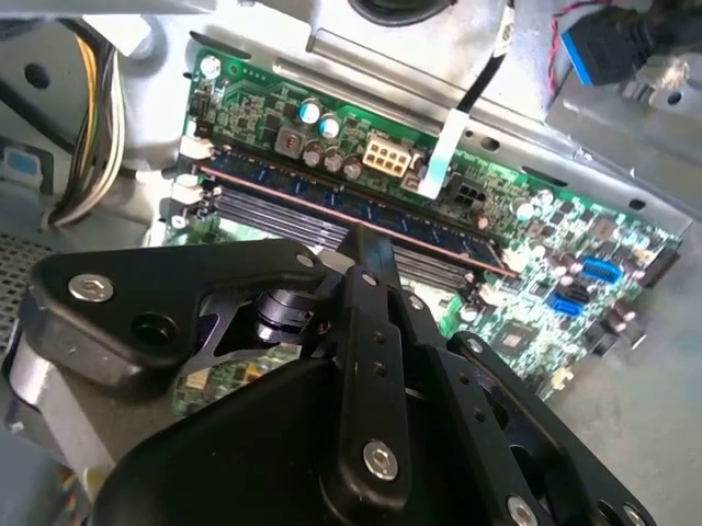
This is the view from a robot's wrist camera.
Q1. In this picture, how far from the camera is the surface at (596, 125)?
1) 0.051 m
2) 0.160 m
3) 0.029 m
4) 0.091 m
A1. 2

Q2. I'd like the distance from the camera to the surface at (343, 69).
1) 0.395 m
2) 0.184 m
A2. 2

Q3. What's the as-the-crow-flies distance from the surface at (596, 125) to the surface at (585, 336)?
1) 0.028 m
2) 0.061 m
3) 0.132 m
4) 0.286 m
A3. 3

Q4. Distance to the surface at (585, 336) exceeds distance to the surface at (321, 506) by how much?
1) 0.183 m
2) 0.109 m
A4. 1

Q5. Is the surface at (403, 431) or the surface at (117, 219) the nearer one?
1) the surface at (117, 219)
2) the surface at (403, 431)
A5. 2

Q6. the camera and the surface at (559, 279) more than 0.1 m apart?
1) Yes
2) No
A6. 1

